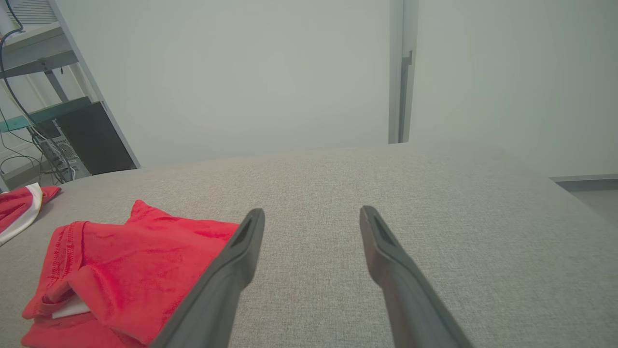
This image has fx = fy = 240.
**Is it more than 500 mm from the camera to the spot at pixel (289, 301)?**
No

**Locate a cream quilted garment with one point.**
Not found

